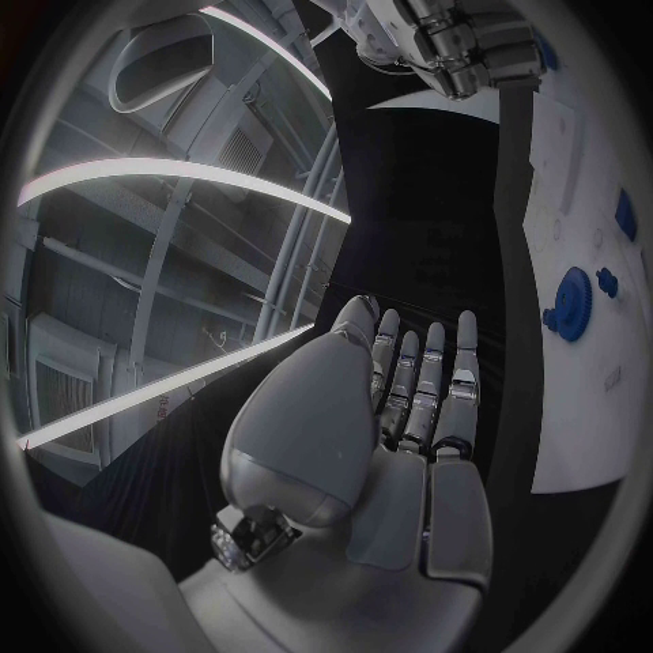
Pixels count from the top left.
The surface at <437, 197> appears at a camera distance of 1113 mm.
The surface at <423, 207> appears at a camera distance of 1251 mm.
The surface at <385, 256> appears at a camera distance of 1445 mm.
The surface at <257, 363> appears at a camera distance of 1263 mm.
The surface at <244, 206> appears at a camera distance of 2104 mm.
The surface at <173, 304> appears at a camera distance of 1769 mm.
